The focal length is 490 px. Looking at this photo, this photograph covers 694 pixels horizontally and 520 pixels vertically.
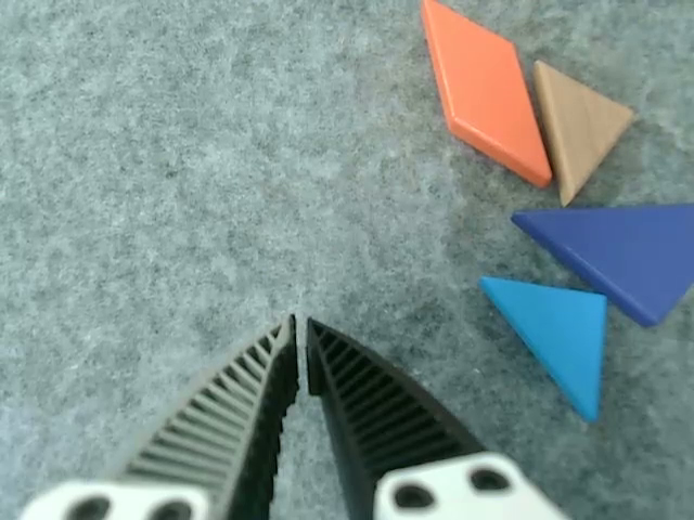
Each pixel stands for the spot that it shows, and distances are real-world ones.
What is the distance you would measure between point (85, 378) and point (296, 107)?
0.367 ft

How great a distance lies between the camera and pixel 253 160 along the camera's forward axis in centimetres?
16.5

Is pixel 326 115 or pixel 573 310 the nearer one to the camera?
pixel 573 310

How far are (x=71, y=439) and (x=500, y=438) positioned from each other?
0.423ft

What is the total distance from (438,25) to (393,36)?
1.8 cm

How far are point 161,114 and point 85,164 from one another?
0.106ft

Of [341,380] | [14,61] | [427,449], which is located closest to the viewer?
[427,449]

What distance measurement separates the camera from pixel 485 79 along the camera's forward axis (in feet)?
0.488

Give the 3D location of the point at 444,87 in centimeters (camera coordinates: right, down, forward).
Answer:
(3.0, -5.4, 15.1)

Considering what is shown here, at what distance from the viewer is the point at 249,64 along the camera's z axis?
17.4cm

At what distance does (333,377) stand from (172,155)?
0.107 meters

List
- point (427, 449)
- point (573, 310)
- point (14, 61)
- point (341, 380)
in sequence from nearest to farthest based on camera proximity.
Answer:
point (427, 449) → point (341, 380) → point (573, 310) → point (14, 61)

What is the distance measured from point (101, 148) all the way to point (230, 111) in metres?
0.049

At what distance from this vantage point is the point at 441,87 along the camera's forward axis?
0.152m

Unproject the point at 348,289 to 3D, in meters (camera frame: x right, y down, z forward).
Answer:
(0.001, 0.008, 0.150)

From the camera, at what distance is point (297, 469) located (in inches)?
5.54

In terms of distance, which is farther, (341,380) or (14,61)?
(14,61)

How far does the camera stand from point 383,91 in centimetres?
16.3

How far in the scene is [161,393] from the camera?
15.1 cm

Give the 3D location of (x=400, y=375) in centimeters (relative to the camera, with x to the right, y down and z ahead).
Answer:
(1.2, 2.3, 10.2)

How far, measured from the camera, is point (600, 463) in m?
0.129

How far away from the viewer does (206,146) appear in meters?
0.169
